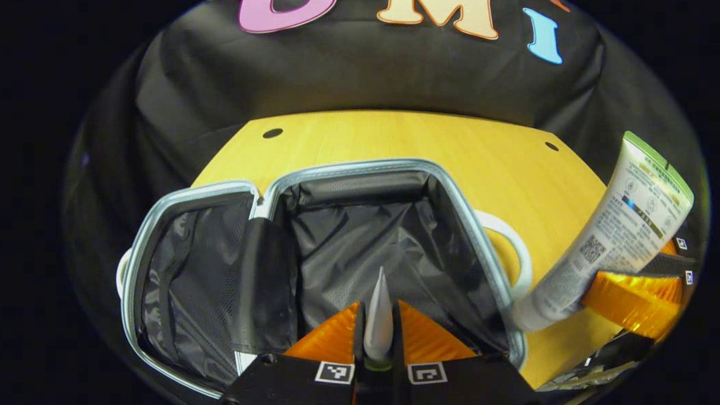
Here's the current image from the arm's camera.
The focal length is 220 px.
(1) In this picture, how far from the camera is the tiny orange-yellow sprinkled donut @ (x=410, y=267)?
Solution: This image doesn't seem to have a tiny orange-yellow sprinkled donut in it.
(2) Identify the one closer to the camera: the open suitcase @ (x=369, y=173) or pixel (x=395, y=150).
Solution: In the comparison between the open suitcase @ (x=369, y=173) and pixel (x=395, y=150), the closer to the camera is the open suitcase @ (x=369, y=173).
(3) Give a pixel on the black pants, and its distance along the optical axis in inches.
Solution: I can't find the black pants in this picture.
